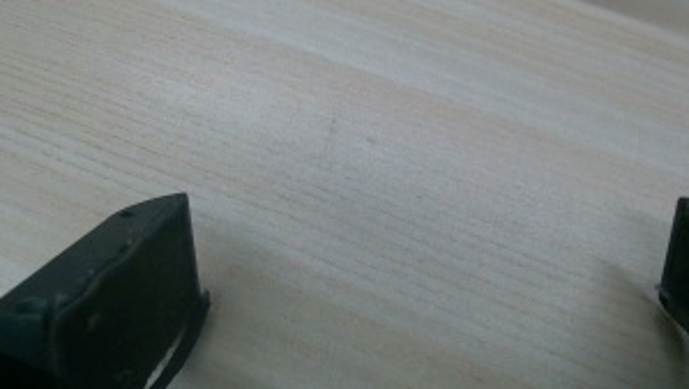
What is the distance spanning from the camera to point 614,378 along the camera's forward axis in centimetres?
9.2

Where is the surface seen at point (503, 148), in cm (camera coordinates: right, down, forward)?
(3.7, -1.1, 11.4)

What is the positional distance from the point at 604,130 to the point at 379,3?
2.68 inches

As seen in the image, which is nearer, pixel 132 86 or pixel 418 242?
pixel 418 242

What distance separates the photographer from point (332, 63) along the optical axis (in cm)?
12.7

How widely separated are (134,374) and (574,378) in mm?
76

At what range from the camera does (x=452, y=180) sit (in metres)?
0.111

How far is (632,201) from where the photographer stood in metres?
0.107

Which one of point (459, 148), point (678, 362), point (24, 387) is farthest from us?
point (459, 148)

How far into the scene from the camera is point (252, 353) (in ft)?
0.321

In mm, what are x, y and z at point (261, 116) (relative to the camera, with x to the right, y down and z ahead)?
(-20, -19, 121)

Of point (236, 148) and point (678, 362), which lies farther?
point (236, 148)

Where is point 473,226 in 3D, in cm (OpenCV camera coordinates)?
(2.8, 0.7, 10.6)

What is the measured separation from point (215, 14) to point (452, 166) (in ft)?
0.252

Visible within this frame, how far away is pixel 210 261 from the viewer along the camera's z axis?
10.6 cm

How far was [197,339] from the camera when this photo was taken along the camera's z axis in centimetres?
9.9

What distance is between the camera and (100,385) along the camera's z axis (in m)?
0.065

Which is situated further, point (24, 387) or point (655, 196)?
point (655, 196)

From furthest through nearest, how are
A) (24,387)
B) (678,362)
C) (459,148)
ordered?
(459,148) → (678,362) → (24,387)

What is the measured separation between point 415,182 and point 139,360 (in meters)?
0.065

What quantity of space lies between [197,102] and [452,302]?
0.077 meters

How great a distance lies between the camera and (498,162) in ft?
0.370
